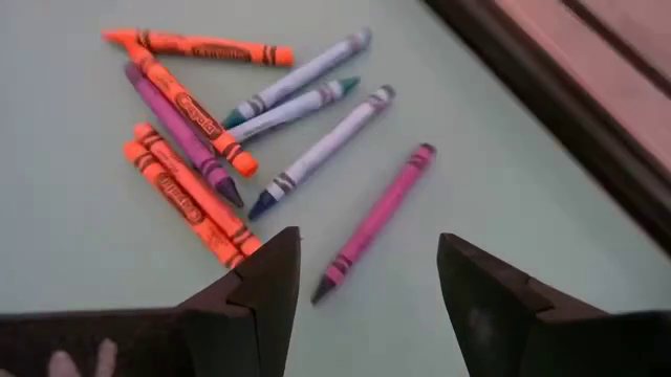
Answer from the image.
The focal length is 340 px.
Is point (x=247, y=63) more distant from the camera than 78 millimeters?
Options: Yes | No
Yes
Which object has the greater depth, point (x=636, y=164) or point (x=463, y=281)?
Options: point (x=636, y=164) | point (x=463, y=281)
point (x=636, y=164)
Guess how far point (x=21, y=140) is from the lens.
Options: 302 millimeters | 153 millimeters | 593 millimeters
153 millimeters
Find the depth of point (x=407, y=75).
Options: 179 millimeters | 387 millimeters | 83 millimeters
179 millimeters
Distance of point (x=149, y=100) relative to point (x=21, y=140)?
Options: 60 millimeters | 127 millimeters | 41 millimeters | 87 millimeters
60 millimeters
